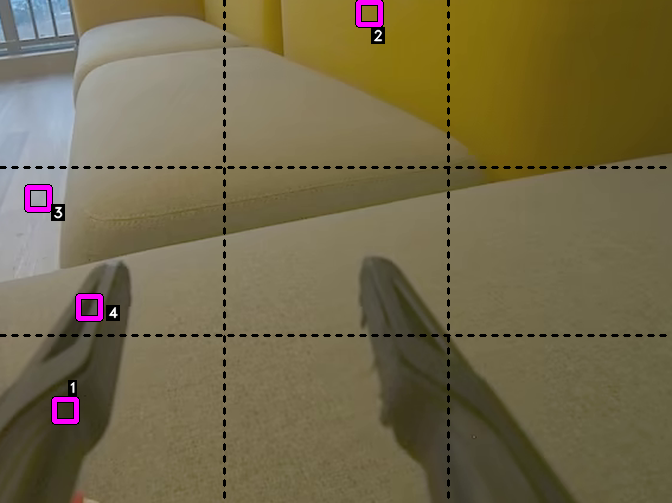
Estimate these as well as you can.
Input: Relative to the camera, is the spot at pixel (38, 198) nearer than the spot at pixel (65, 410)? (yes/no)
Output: no
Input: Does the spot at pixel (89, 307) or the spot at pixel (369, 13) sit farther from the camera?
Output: the spot at pixel (369, 13)
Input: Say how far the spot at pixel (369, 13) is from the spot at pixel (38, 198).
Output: about 109.5 cm
